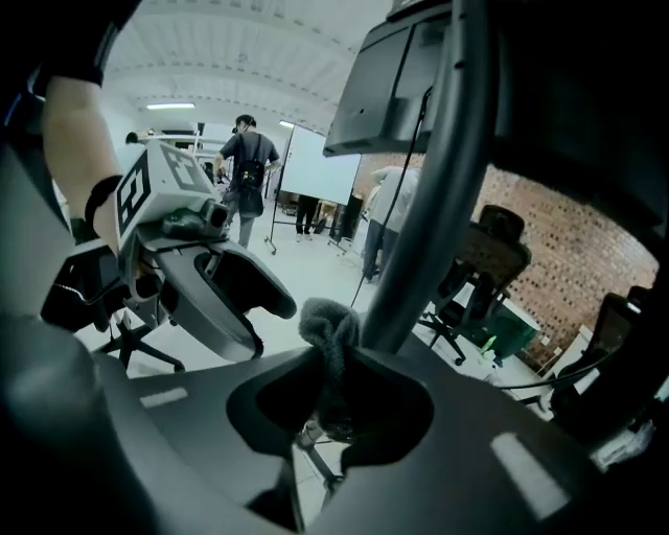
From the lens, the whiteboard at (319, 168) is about 2.06m away.
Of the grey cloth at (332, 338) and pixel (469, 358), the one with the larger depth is pixel (469, 358).
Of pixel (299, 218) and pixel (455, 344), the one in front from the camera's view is pixel (455, 344).
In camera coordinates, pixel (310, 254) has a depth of 2.49m.
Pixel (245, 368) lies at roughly 0.06m from the camera.
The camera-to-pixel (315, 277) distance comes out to 1.94m.
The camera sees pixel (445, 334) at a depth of 1.21m.
